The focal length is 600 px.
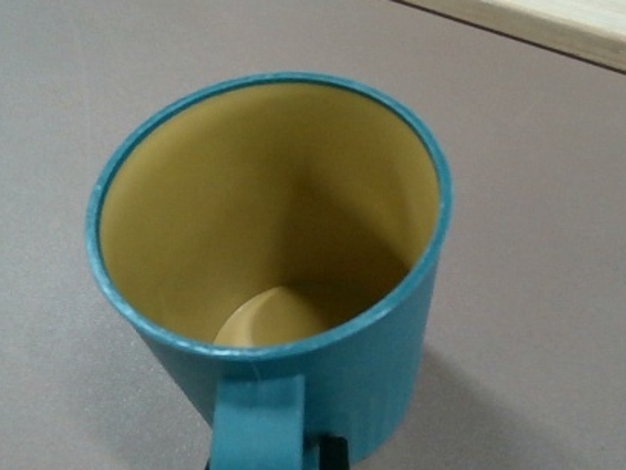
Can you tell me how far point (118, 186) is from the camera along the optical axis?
0.147m

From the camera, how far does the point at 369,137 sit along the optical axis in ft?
0.527

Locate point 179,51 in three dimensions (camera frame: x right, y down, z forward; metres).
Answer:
(-0.076, -0.104, 0.343)

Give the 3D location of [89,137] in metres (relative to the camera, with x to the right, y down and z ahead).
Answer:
(-0.113, -0.049, 0.304)

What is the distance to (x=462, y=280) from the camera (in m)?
0.228

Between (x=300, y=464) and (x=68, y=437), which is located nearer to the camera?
(x=300, y=464)

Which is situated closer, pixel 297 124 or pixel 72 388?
pixel 297 124

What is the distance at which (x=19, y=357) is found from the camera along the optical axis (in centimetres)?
22.7

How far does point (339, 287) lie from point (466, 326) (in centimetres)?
4.9

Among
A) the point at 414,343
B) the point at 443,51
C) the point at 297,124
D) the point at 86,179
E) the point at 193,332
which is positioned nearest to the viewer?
the point at 414,343

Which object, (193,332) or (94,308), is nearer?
(193,332)

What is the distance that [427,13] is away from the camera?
1.123 ft

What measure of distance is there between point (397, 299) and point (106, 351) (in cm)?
14.6

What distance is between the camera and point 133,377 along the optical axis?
0.711 ft

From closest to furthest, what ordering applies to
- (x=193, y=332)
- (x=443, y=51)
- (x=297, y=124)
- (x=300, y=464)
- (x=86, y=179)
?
(x=300, y=464) < (x=297, y=124) < (x=193, y=332) < (x=86, y=179) < (x=443, y=51)

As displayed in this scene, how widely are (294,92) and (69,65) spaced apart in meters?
0.236

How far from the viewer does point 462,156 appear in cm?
26.9

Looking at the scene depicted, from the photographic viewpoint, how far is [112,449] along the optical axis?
0.656ft

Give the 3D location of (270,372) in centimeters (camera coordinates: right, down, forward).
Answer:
(-0.9, 2.8, 11.9)

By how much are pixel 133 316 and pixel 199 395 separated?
0.029 m

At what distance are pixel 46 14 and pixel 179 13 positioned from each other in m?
0.089

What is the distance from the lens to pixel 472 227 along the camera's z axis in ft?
0.799
